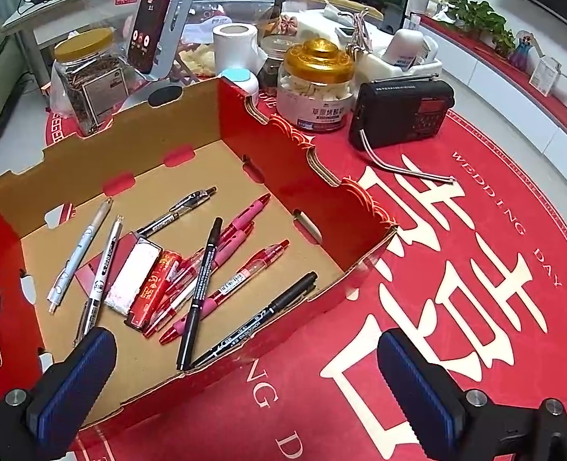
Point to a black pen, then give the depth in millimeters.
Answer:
(202, 284), 245 millimeters

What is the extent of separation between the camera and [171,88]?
0.43 m

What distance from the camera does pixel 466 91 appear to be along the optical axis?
1425 millimetres

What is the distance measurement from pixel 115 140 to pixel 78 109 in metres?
0.27

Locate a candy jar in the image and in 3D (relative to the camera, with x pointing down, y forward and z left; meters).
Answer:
(314,87), at (-0.171, 0.354, -0.041)

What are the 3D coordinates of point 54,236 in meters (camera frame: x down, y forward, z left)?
(0.005, 0.276, 0.244)

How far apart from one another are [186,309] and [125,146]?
18.3 cm

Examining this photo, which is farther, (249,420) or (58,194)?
(58,194)

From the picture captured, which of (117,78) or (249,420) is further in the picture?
(117,78)

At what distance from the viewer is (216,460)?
0.603 feet

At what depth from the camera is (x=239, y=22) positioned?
0.43 m

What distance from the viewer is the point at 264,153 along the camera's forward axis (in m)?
0.31

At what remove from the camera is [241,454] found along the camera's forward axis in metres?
0.19

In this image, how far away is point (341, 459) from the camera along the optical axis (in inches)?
7.57

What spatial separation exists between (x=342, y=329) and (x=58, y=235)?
0.985ft

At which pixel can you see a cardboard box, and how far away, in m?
[294,175], 0.283 m

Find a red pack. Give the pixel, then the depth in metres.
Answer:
(154, 288), 0.246 metres

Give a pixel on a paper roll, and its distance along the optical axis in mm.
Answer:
(235, 40), 374 mm

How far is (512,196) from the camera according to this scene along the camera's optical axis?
15.10 inches

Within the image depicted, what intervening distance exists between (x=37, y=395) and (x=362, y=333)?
0.795 ft

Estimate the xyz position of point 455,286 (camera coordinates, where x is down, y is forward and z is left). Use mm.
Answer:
(55, 290, -179)

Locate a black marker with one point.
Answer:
(258, 324)

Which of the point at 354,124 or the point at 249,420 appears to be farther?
the point at 354,124
